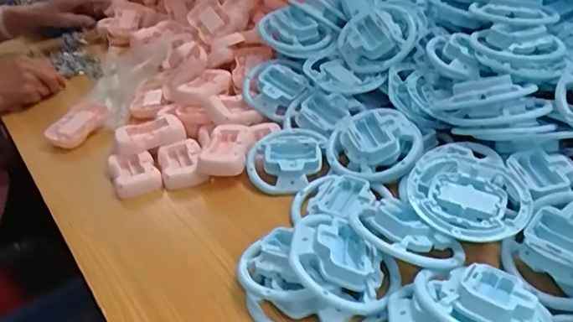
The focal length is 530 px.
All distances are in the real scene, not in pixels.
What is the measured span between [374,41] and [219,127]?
0.734 feet

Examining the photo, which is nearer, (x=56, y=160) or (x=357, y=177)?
(x=357, y=177)

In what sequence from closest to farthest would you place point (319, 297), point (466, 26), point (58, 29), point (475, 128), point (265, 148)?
point (319, 297)
point (475, 128)
point (265, 148)
point (466, 26)
point (58, 29)

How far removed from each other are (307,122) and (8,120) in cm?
49.8

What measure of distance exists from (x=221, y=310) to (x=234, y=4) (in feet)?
1.71

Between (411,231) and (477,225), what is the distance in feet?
0.19

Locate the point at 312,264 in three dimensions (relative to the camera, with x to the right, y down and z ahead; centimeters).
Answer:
(2.2, 8.6, 43.8)

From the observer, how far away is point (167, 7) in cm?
101.2

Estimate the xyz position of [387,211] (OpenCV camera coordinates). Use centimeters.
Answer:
(8.8, 4.4, 46.1)

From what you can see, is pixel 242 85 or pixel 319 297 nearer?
pixel 319 297

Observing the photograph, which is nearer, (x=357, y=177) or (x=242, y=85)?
(x=357, y=177)

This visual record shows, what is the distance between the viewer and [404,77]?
2.177 feet

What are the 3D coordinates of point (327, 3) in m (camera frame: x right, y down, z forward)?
(0.058, -0.221, 0.746)

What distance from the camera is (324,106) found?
65.3 cm

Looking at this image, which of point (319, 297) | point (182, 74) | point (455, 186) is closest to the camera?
point (319, 297)

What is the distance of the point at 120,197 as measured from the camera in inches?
23.27

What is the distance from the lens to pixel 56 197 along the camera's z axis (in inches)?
24.47

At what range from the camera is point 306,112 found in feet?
2.14

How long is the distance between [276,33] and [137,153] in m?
0.26

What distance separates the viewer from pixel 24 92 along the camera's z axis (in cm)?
86.5

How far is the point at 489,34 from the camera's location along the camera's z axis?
62.5cm

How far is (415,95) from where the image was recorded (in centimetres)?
62.2

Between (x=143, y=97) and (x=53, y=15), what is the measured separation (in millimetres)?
300
